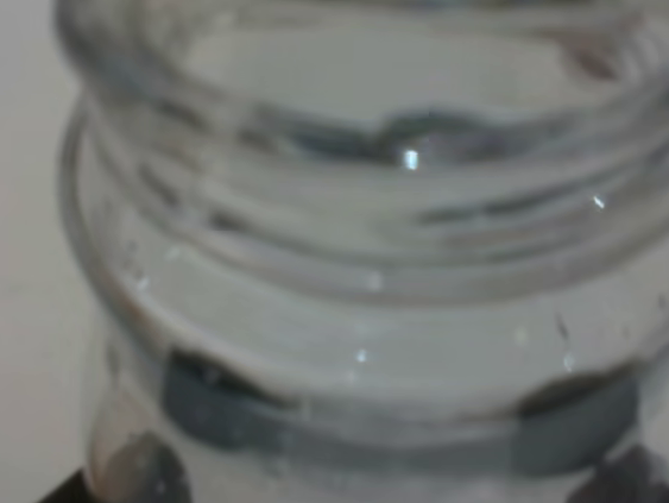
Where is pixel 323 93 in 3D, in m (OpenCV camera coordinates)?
(-0.005, -0.072, 0.329)

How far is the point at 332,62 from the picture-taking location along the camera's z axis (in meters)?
0.341

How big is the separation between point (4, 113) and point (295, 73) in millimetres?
126

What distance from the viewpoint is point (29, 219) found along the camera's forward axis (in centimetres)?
27.8

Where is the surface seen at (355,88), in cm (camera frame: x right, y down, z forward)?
(1.0, -7.5, 33.2)

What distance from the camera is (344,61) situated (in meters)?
0.341

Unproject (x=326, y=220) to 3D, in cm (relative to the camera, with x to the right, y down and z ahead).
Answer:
(-0.3, -1.2, 28.0)

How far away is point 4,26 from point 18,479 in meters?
0.231

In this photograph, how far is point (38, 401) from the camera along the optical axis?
22.5 cm

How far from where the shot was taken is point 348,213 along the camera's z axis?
283mm

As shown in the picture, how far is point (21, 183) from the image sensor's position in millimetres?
290

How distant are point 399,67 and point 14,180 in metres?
0.174

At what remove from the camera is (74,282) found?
256 mm

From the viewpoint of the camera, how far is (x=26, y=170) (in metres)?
0.294

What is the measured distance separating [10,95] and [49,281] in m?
0.110

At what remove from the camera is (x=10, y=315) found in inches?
9.73
